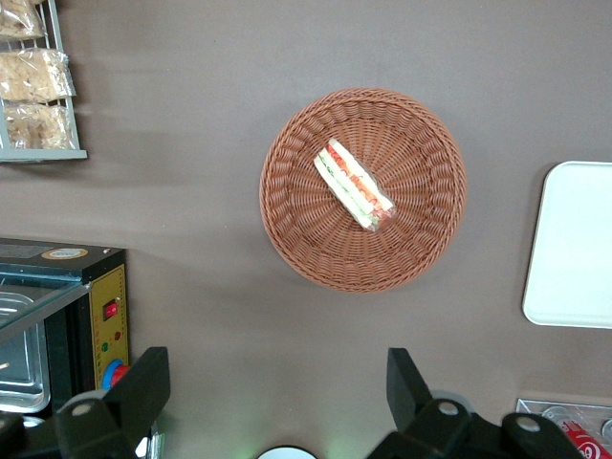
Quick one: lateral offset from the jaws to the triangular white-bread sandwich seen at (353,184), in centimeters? Right: 7.3 centimeters.
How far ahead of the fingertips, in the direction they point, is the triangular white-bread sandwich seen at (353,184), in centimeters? 34.0 centimeters.
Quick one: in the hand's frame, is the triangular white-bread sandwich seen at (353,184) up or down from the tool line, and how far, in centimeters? Up: 6.3 centimeters.
